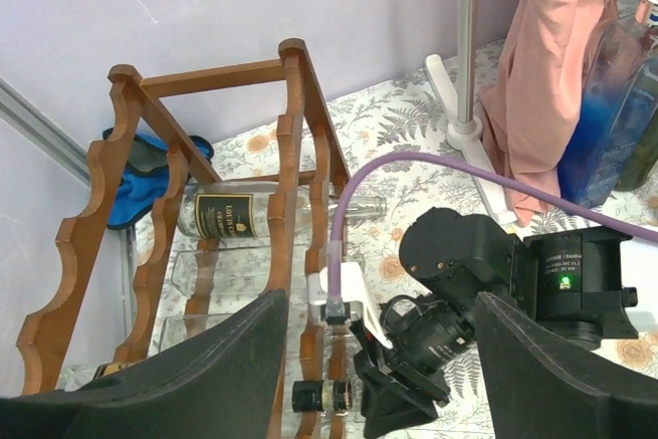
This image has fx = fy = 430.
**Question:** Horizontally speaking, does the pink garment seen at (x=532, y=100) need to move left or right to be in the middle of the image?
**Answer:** Left

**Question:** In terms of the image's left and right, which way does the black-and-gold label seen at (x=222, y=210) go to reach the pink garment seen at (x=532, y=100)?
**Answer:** Right

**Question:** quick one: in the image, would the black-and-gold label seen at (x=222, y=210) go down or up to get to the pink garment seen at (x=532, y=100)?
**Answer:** Up

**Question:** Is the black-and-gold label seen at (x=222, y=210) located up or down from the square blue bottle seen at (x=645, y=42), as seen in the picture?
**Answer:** Down

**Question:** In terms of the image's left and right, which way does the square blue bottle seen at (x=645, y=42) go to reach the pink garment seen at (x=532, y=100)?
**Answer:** Left

